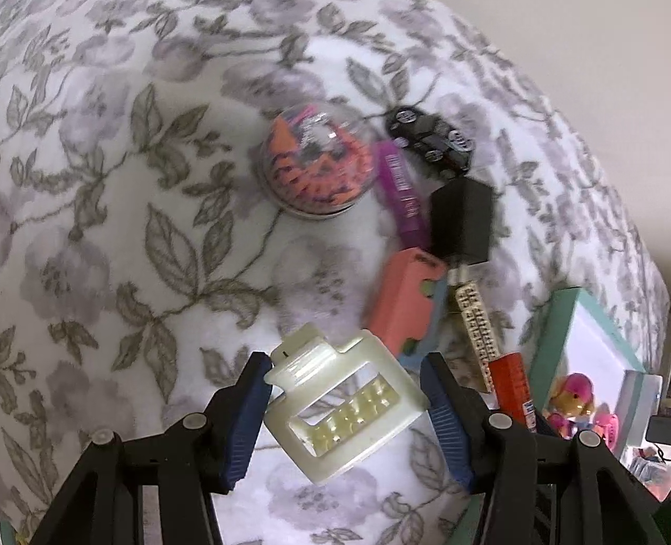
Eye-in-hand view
| measured depth of the purple stick seen at (403, 195) (inches) | 8 |
| measured depth of the bottle seen at (513, 384) (inches) | 6 |
| the black charger seen at (461, 221) distance from viewpoint (inches) | 7 |
| sensor-to-black toy car seen at (429, 132) distance (inches) | 8 |
| the point at (198, 341) camera range (inches) | 7 |
